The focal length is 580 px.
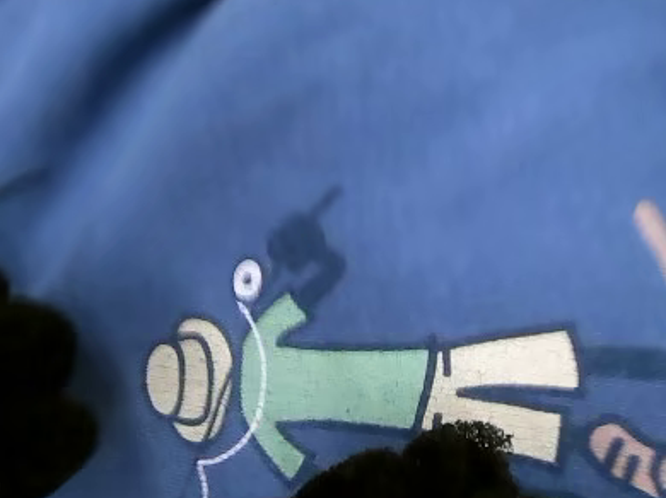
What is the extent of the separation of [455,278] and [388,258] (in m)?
0.02

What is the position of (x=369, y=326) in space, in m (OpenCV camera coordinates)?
(0.009, 0.019, 0.142)

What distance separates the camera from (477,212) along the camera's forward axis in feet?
0.47

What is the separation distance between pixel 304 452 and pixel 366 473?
52 mm

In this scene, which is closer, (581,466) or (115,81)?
(581,466)

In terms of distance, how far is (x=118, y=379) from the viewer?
0.16m

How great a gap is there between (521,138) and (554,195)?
17mm

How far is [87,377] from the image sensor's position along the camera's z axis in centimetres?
16.4

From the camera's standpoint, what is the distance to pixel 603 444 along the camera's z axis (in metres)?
0.12

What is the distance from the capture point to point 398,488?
93 millimetres

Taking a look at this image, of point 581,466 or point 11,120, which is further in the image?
point 11,120

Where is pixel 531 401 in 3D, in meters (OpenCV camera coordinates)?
(0.044, 0.034, 0.127)

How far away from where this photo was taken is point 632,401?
12.3 cm

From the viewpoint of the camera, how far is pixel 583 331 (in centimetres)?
12.9

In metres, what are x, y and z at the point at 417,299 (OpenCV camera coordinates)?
(0.021, 0.012, 0.139)

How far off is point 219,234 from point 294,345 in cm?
3.5

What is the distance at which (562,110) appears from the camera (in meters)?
0.14

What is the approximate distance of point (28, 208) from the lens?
17.3 cm

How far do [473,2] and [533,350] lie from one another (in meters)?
0.09

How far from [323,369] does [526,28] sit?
0.10 meters
